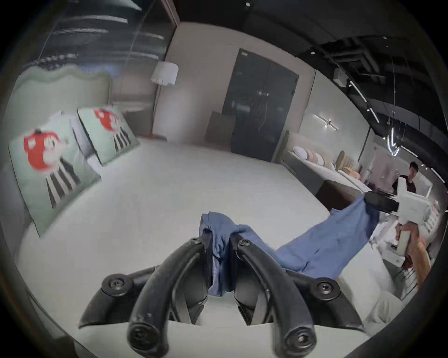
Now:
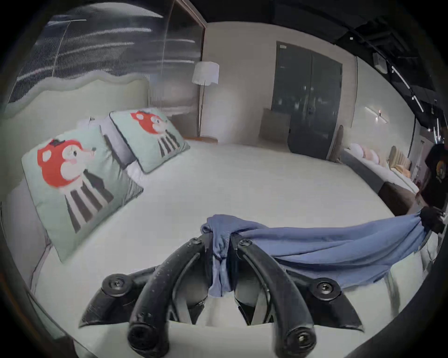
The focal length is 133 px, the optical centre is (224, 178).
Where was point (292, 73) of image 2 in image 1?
[247, 81]
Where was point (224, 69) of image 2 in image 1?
[183, 71]
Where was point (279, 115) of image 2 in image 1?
[226, 118]
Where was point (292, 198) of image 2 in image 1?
[214, 185]
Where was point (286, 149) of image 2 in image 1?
[229, 150]
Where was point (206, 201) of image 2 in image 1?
[146, 184]
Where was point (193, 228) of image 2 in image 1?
[135, 201]
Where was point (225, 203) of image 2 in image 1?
[160, 186]
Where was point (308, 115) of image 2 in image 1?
[257, 119]
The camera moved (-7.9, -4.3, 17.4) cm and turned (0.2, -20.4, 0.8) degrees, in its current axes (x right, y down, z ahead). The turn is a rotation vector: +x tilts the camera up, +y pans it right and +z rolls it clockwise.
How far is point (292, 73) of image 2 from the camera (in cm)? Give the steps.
In image 1: (247, 81)
Lens distortion: too large to triangulate
Depth ≈ 169.3 cm
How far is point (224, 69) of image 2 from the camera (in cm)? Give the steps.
In image 1: (183, 71)
Lens distortion: too large to triangulate
Depth ≈ 186.8 cm
